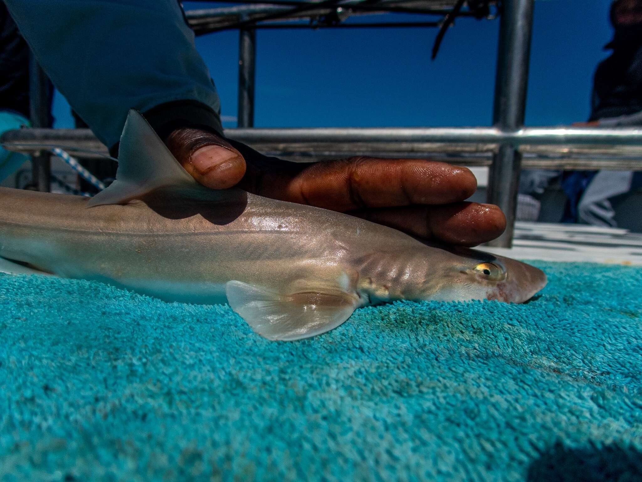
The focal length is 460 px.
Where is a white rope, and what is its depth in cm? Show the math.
Pixel: (79, 168)
Opposite edges: (53, 148), (104, 188)
Apparent span = √((104 − 53)² + (188 − 148)²) = 65 px
Real span ≈ 9.0 cm
Depth = focal length × real span / apparent span = 460 × 9.0 / 65 = 63.7 cm
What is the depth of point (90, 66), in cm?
41.8
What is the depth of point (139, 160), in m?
0.29
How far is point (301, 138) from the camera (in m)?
0.57
